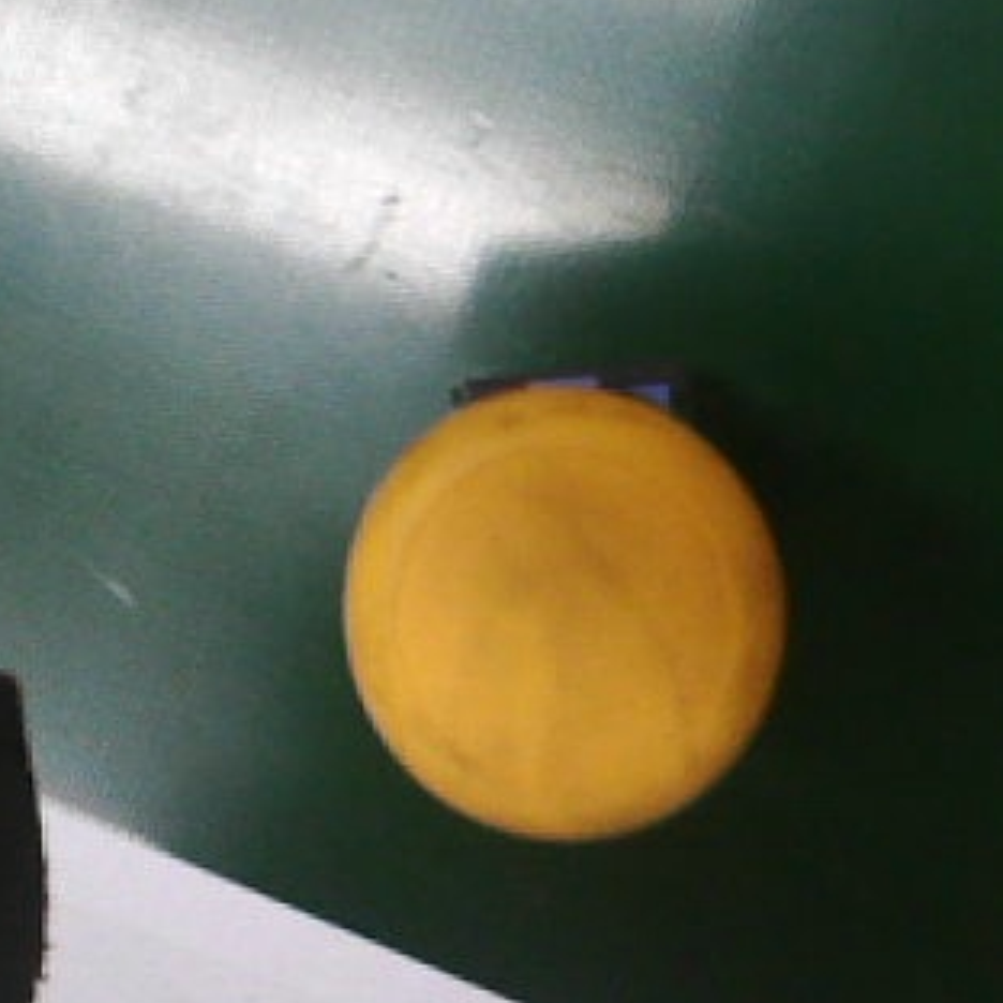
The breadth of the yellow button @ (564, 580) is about 4 centimetres.
